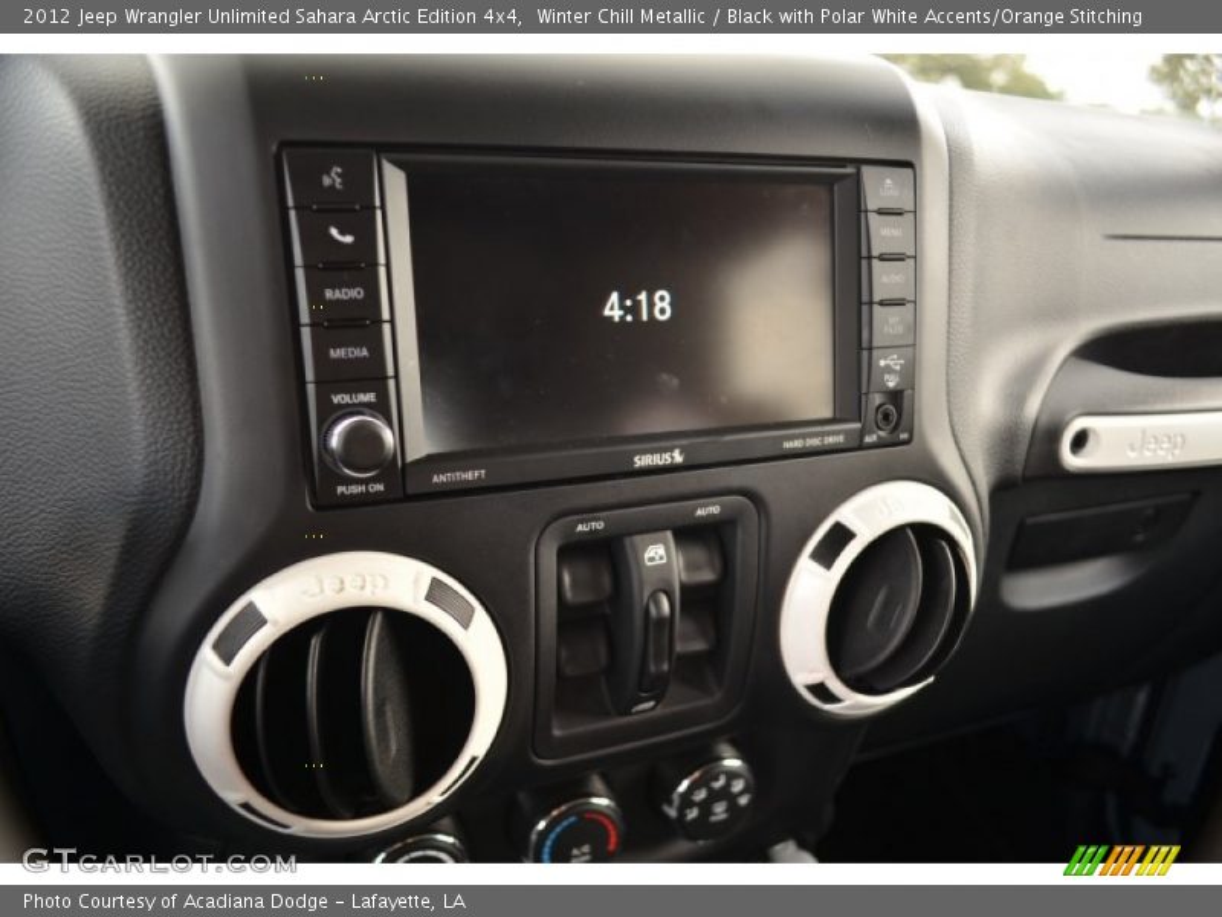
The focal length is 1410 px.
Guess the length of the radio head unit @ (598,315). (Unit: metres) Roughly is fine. 0.20 m
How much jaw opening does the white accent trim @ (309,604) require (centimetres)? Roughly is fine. 10 cm
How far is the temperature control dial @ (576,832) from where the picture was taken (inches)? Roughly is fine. 21 in
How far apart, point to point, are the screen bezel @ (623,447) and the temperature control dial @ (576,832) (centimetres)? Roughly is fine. 16 cm
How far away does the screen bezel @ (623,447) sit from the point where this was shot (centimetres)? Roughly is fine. 49 cm
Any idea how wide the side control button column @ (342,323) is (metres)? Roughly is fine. 0.03 m
